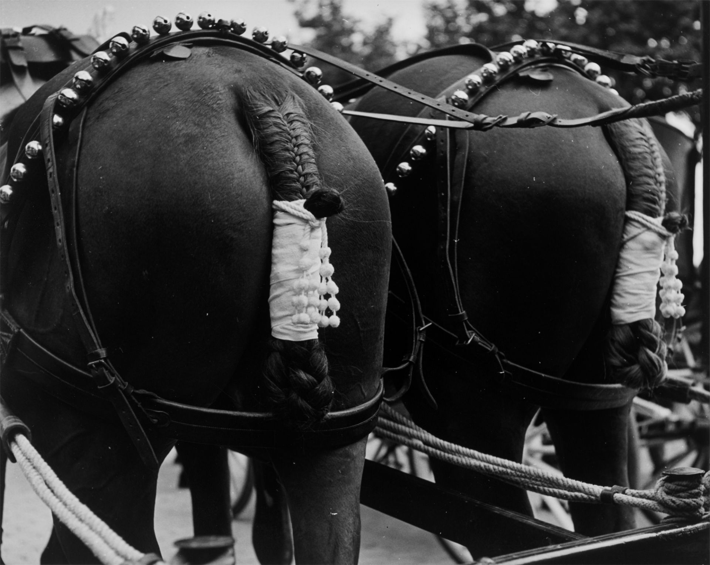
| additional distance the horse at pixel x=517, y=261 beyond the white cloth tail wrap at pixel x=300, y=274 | 0.45 metres |
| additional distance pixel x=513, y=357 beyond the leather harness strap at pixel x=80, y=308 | 0.58 metres |
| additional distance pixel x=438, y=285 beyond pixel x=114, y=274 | 0.53 metres |
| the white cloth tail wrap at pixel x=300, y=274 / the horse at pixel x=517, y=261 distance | 0.62 metres |
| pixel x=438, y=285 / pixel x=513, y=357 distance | 0.23 metres |
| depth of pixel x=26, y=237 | 2.11 metres |
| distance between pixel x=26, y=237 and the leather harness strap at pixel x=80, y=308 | 0.20 metres |
